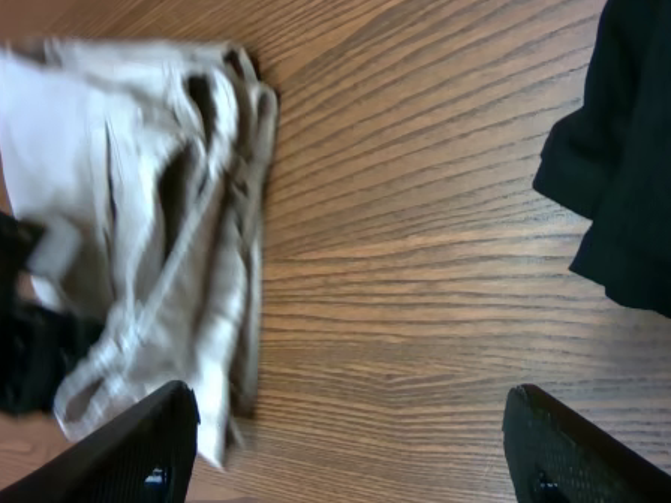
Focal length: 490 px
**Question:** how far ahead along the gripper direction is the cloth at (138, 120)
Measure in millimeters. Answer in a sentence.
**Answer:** Along the tool axis, the cloth at (138, 120) sits beyond the tool tip by 246 millimeters.

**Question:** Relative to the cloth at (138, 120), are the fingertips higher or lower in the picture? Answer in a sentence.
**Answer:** In the picture, the fingertips appear lower than the cloth at (138, 120).

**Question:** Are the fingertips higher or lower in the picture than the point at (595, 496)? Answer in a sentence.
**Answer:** In the picture, the fingertips appear higher than the point at (595, 496).

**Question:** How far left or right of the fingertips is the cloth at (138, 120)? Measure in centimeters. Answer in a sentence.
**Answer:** I need to move sideways to line up with the cloth at (138, 120), and the move is 13.9 centimeters left.

